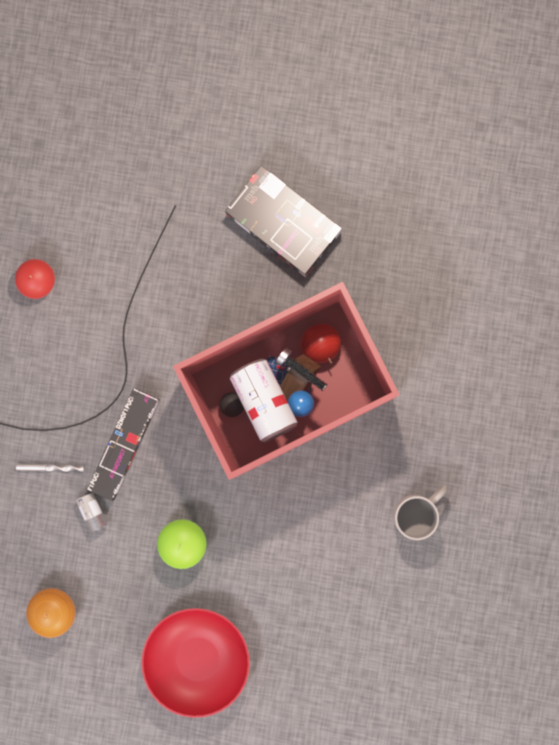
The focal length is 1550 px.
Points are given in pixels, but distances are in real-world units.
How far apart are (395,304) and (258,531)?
1.496ft

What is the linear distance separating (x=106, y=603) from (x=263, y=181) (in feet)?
2.524

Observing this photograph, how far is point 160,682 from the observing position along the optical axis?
8.646 feet

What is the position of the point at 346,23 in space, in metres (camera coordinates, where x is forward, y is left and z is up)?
(2.696, -0.116, 0.606)

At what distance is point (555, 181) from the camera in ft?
8.769

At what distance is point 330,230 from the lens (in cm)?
261.6

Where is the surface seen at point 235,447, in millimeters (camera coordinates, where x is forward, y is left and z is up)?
(2665, 76, -129)

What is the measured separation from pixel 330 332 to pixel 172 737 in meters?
0.741

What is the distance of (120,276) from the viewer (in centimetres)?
268.7

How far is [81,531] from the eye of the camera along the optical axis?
266.9cm

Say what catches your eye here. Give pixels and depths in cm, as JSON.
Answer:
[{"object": "battery", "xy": [91, 512], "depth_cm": 263.7}, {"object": "ball", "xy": [231, 404], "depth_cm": 262.6}]

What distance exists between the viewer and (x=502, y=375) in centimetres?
266.0

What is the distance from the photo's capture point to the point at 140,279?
8.803 feet

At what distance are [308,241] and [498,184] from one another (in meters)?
0.348

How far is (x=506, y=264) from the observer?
266.9 cm
